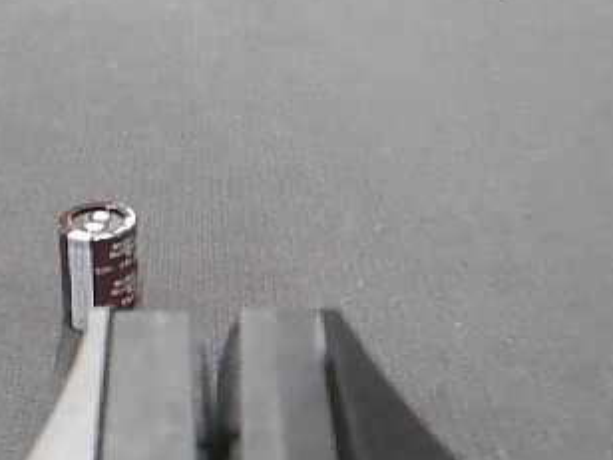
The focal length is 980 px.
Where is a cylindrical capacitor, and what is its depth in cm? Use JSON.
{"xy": [100, 263], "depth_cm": 36.2}
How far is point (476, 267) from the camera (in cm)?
41.8
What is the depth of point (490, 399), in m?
0.34
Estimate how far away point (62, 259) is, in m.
0.37
